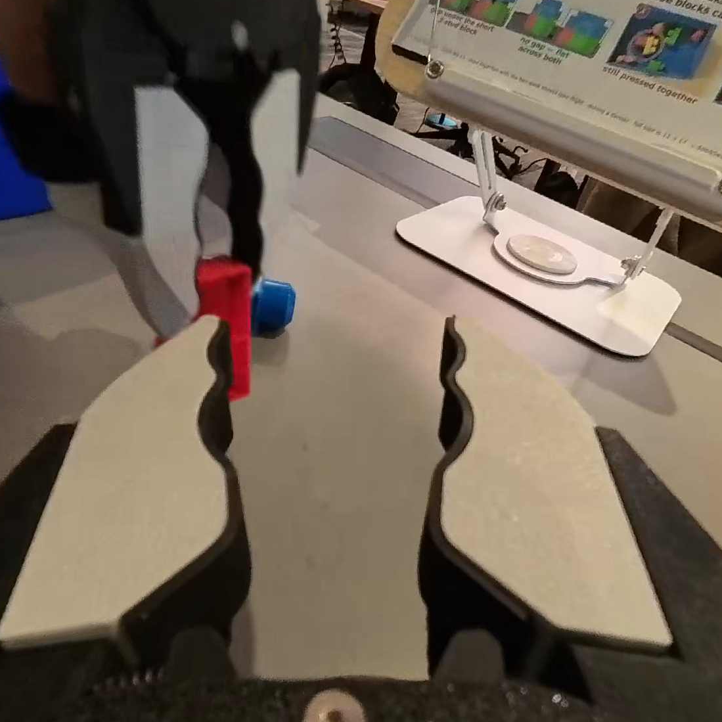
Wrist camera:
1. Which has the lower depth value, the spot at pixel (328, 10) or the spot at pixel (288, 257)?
the spot at pixel (288, 257)
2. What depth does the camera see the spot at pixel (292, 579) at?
8.1 inches
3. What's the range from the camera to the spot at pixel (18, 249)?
12.8 inches
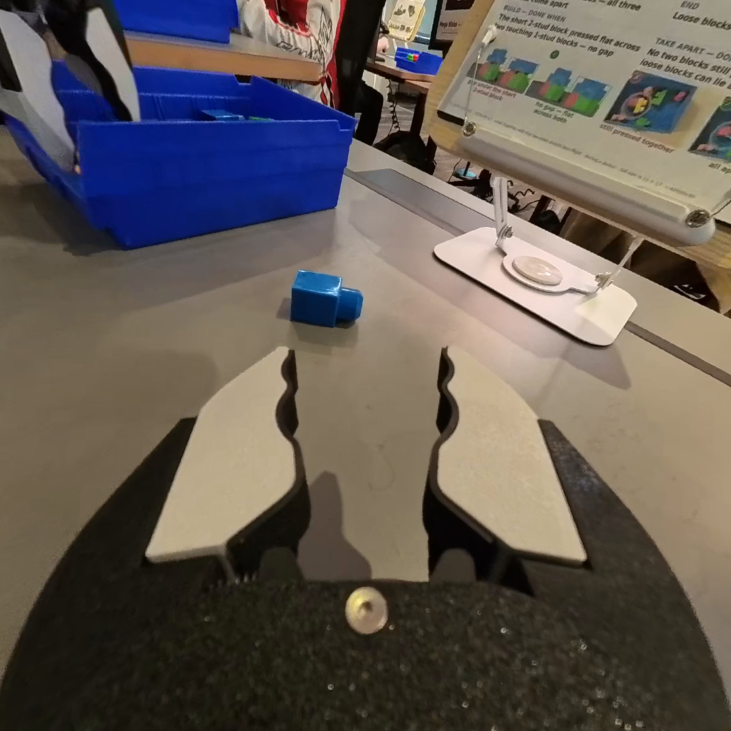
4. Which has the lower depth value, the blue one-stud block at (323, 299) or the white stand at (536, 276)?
the blue one-stud block
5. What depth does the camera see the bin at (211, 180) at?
13.1 inches
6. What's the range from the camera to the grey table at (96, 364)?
9.0 inches
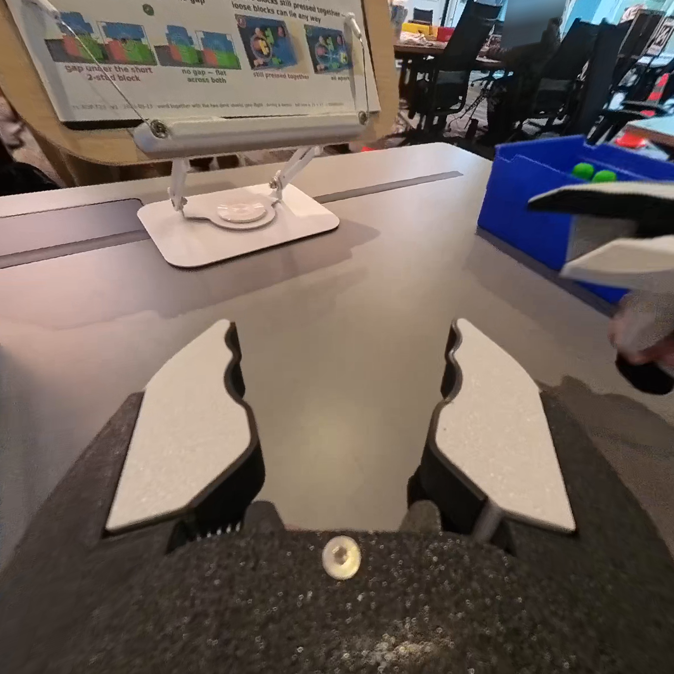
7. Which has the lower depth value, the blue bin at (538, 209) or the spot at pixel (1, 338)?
the blue bin at (538, 209)
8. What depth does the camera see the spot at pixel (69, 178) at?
42.5 inches
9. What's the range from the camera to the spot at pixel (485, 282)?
14.3 inches
